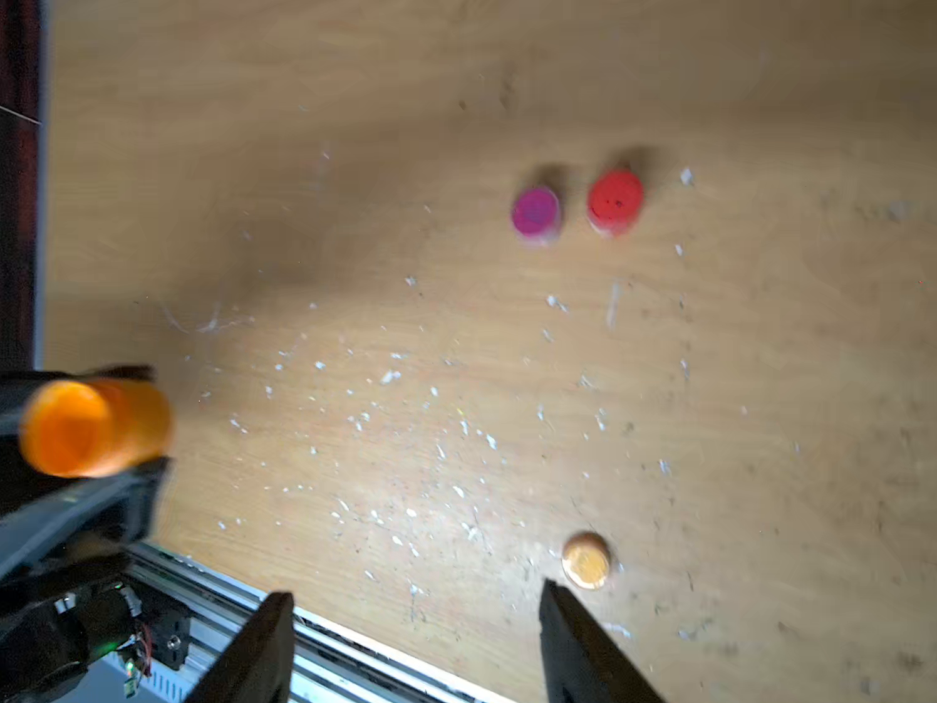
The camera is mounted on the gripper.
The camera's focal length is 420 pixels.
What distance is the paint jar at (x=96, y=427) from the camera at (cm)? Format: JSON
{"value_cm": 14.0}
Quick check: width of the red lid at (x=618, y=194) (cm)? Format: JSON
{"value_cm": 3.1}
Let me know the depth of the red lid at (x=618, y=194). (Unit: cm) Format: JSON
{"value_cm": 26.5}
